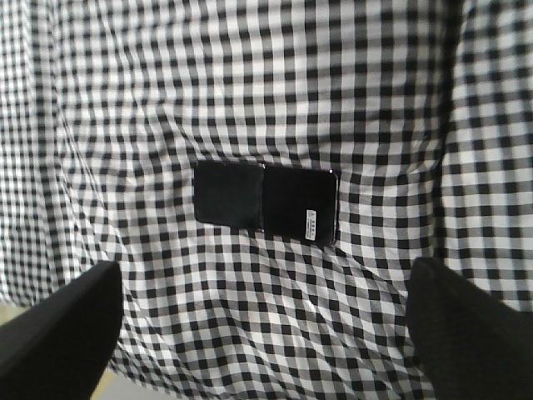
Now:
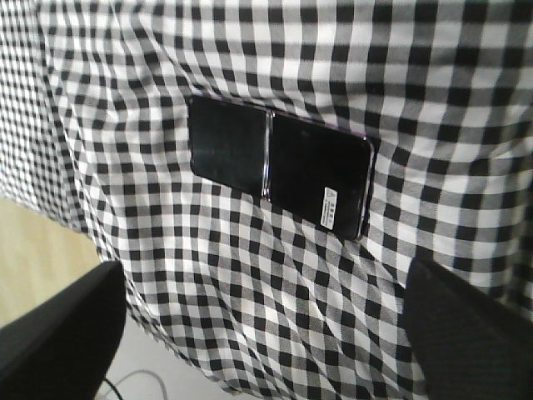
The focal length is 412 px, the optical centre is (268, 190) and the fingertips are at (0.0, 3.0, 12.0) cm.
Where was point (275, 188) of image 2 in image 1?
[268, 219]
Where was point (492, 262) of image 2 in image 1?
[420, 241]
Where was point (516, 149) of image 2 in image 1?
[420, 167]
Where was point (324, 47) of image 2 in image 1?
[301, 116]
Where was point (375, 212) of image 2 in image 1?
[343, 221]
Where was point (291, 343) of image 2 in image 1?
[293, 337]
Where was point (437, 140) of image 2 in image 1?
[376, 165]
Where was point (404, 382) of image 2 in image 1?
[380, 339]
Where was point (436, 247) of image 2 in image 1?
[385, 235]
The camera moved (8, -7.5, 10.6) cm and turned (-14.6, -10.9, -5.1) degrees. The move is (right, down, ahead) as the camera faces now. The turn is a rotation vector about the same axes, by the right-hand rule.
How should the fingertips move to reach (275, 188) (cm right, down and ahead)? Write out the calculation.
Match in image 1: (268, 219)
Lens distortion: small
Without the rotation = (268, 219) rotated by (14.6, 10.9, 5.1) degrees = (350, 116)
Disparity in x = 350 - 275 = 75 px
Pixels from centre = 350 - 268 = 82 px
Depth = (focal length · move right - pixels from centre · move ahead) / disparity = (412 · 8 - 82 · 10.6) / 75 = (3296 - 869.2) / 75 = 2426.8 / 75 = 32.4 cm
Right of the camera = (x - centre x) · depth / focal length = (275 - 268) · 32.4 / 412 = 0.6 cm
Down from the camera = (y - centre y) · depth / focal length = (188 - 190) · 32.4 / 412 = -0.2 cm
From the fingertips = (right, down, depth) - fingertips = (0.6, -0.2, 32.4) - (0.0, 3.0, 12.0) = (0.6, -3.2, 20.4) cm
Would the fingertips close on that exact spot? no
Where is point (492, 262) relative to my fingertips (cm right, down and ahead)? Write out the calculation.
Match in image 1: (420, 241)
Lens distortion: small
Without the rotation = (420, 241) rotated by (14.6, 10.9, 5.1) degrees = (516, 153)
Disparity in y = 153 - 262 = -109 px
Pixels from centre = 153 - 190 = -37 px
Depth = (focal length · move down - pixels from centre · move ahead) / disparity = (412 · (-7.5) - (-37) · 10.6) / (-109) = (-3090 - (-392.2)) / (-109) = -2697.8 / (-109) = 24.8 cm
Right of the camera ≈ 13.3 cm
Down from the camera ≈ 4.3 cm
From the fingertips = (right, down, depth) - fingertips = (13.3, 4.3, 24.8) - (0.0, 3.0, 12.0) = (13.3, 1.3, 12.8) cm
Would the fingertips close on that exact spot? no
